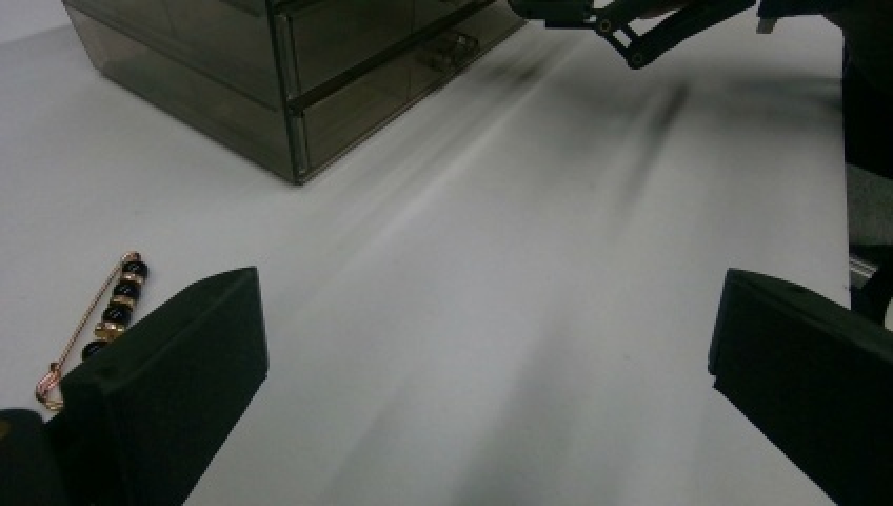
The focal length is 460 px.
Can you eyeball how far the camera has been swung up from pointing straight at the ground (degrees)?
40

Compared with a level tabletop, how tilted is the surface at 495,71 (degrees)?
0

